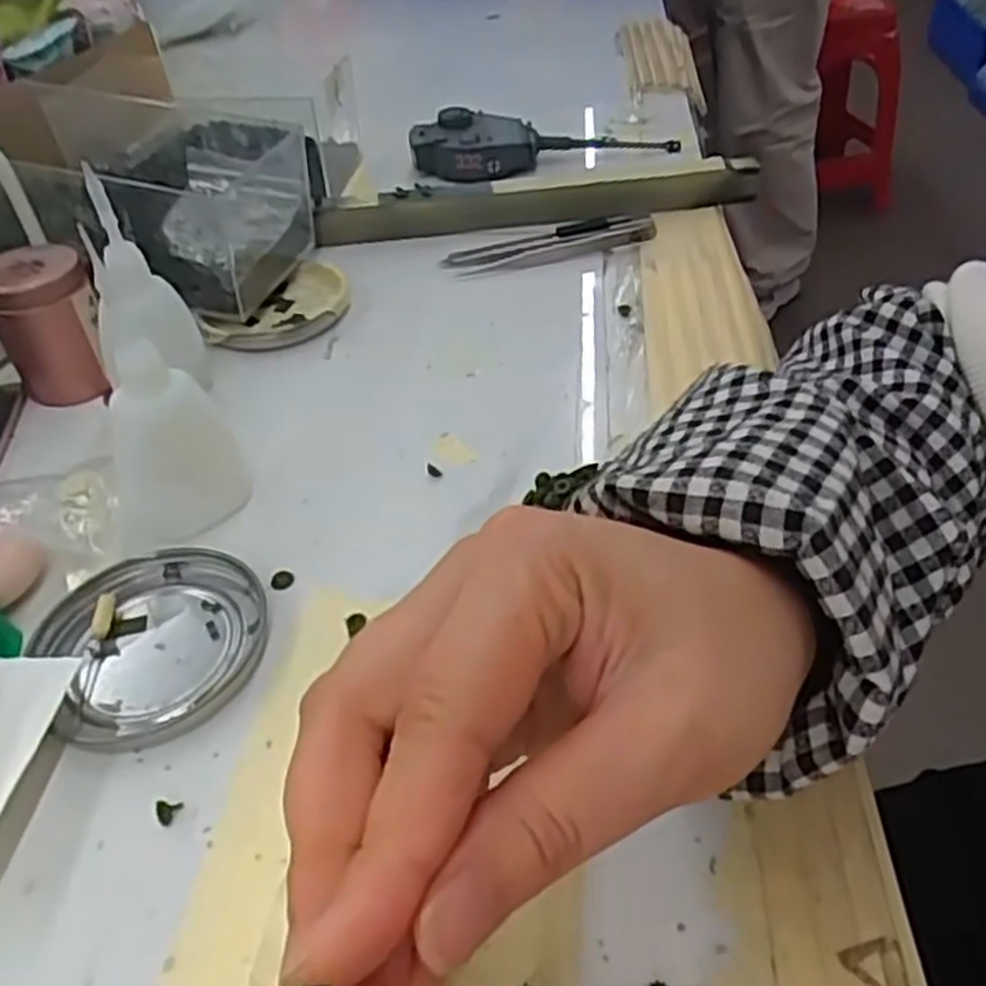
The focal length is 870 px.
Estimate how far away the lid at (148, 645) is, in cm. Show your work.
Edge pixels: (25, 648), (266, 648)
True span ~ 8.5 cm
Apparent span = 266 - 25 = 241 px
Depth = focal length * true span / apparent span = 870 * 8.5 / 241 = 30.7 cm
